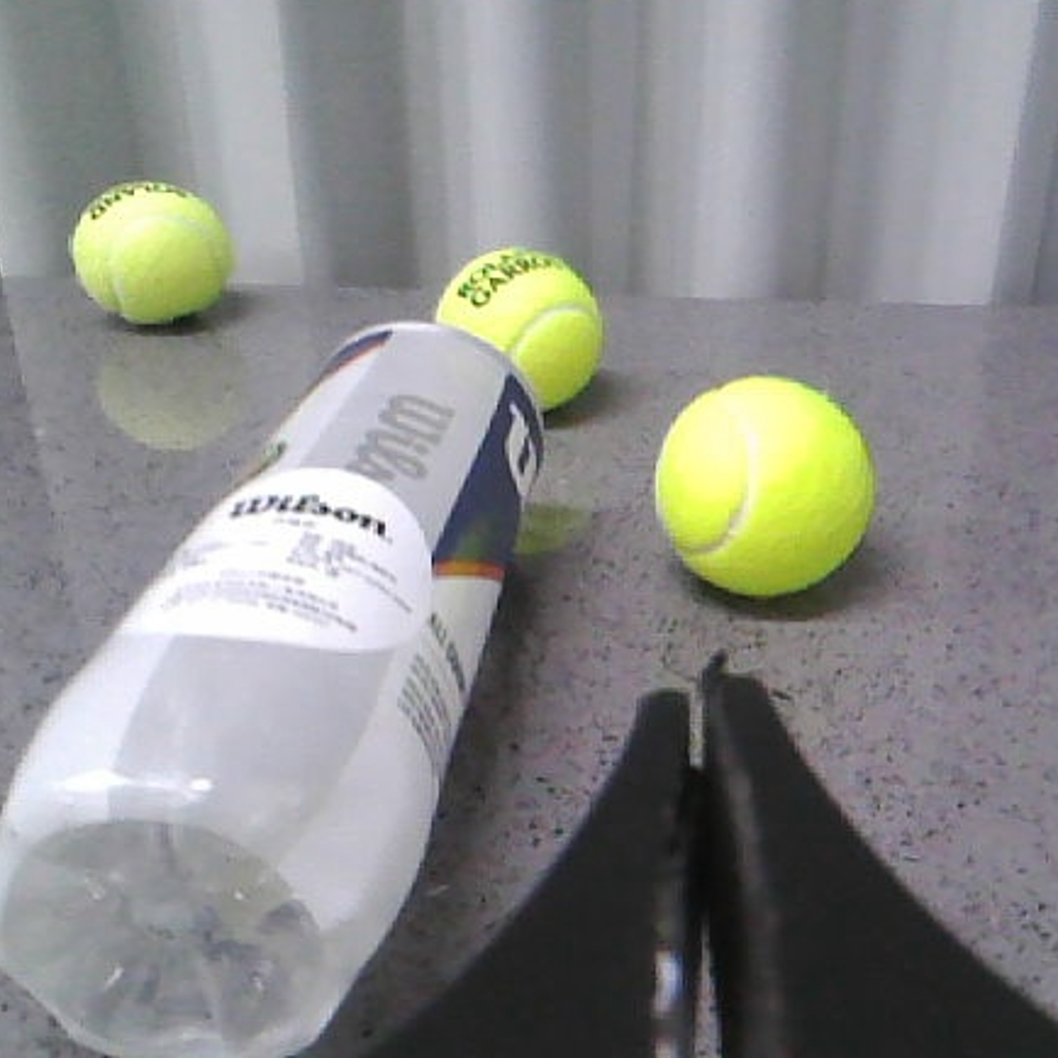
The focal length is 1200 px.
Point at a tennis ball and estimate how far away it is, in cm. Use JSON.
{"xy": [764, 461], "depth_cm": 34.7}
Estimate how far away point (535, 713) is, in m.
0.320
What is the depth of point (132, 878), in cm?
20.2
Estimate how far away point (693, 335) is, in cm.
62.1
